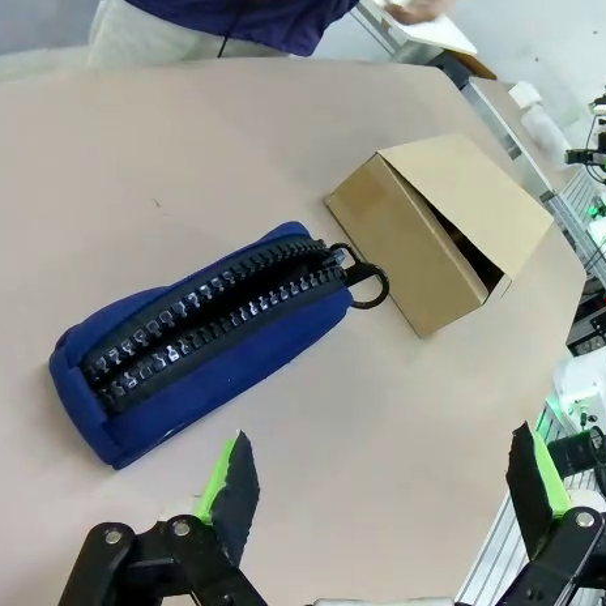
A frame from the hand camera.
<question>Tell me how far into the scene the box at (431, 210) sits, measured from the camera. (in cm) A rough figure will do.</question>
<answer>45 cm</answer>
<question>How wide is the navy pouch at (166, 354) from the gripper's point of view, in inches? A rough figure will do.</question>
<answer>3 in</answer>
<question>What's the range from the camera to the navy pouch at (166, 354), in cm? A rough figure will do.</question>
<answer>23 cm</answer>
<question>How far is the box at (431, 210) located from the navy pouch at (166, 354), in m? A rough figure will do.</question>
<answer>0.31 m</answer>
